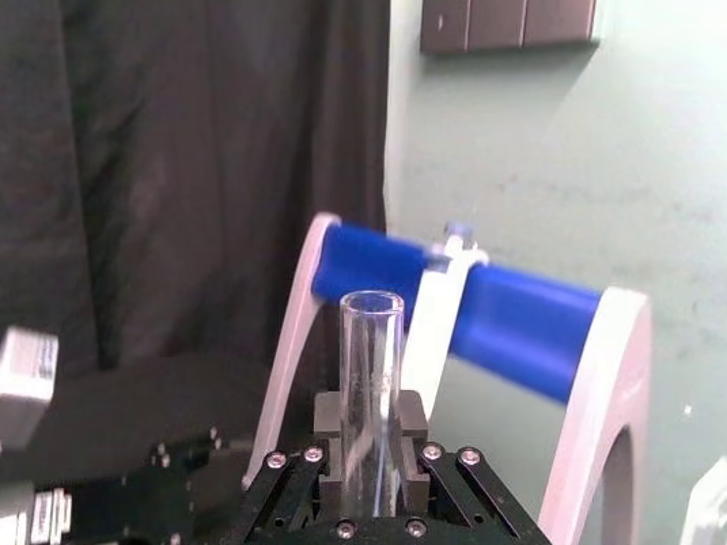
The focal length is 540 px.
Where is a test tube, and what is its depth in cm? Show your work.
Position in the image: (371, 378)
Endpoints: (340, 406), (397, 406)
Size in pixels = 397 - 340 = 57 px
Real size ≈ 1.5 cm
Depth = focal length * real size / size in pixels = 540 * 1.5 / 57 = 14.2 cm
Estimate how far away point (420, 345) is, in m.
0.368
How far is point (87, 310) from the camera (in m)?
0.704
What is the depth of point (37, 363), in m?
0.249
